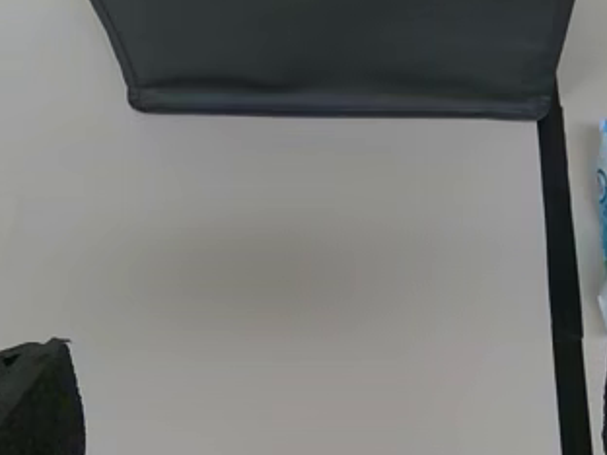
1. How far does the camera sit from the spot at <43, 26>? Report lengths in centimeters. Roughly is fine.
Its depth is about 62 centimeters.
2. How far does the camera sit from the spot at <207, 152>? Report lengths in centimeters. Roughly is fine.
Its depth is about 55 centimeters.
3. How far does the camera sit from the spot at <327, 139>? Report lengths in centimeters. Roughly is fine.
Its depth is about 54 centimeters.
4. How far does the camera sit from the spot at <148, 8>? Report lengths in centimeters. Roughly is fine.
Its depth is about 49 centimeters.
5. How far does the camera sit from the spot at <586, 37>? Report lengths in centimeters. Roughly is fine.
Its depth is about 58 centimeters.
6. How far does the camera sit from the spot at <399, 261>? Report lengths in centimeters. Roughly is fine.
Its depth is about 49 centimeters.
